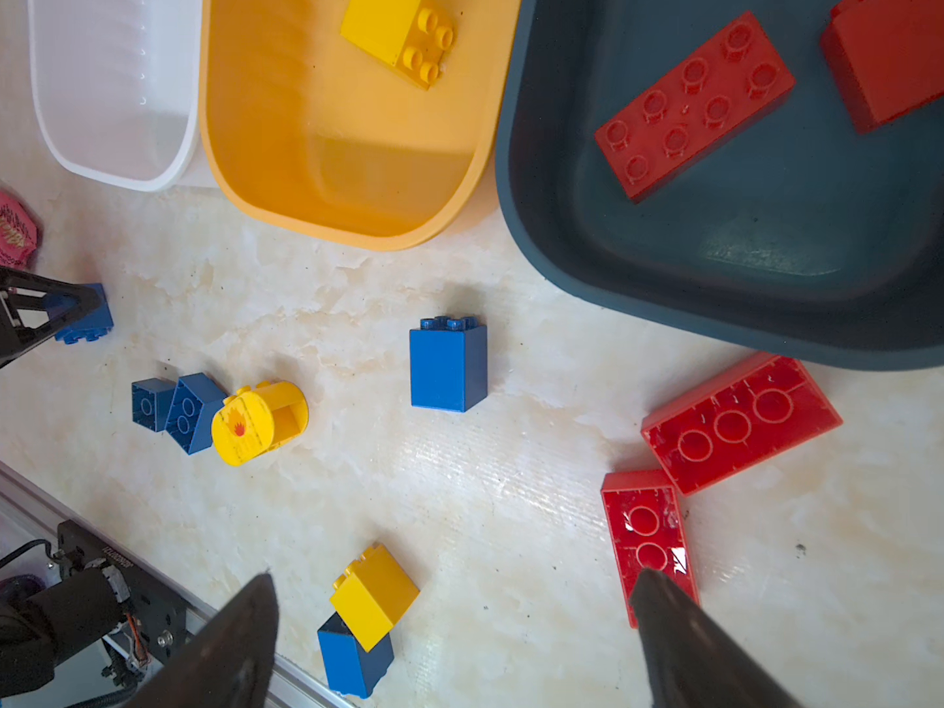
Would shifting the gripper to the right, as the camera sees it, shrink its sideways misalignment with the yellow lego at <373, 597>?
no

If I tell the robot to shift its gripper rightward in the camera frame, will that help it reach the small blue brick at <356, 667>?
no

